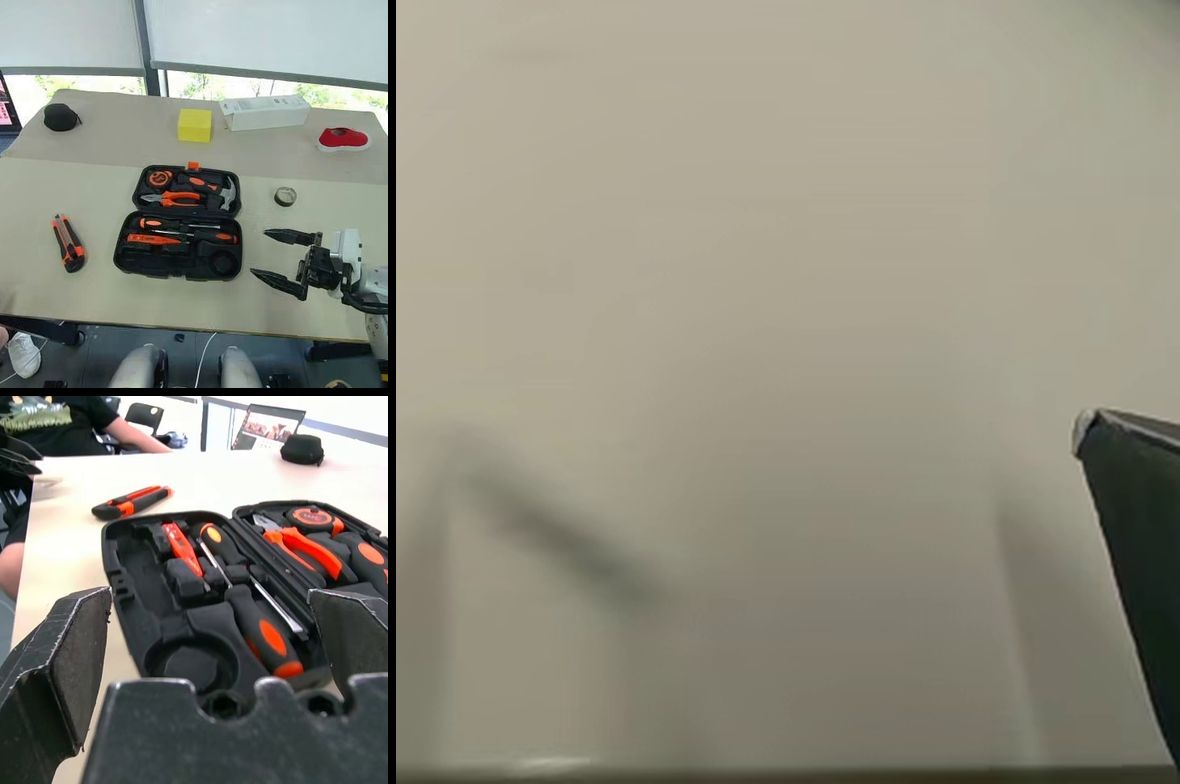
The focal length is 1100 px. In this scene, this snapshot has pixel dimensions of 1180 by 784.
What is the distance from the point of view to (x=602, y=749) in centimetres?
11.7

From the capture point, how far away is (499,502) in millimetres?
131

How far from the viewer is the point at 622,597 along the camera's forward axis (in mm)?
126

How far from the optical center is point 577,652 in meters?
0.122

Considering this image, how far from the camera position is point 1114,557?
0.336 feet

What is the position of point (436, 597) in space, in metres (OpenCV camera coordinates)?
(-0.041, 0.024, 0.124)

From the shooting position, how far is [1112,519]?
0.338 ft

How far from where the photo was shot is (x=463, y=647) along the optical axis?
0.121 meters

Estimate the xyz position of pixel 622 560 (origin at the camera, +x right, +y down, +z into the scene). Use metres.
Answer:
(-0.020, 0.020, 0.129)

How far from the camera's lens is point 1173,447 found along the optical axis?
0.305ft

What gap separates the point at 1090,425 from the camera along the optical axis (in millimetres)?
110
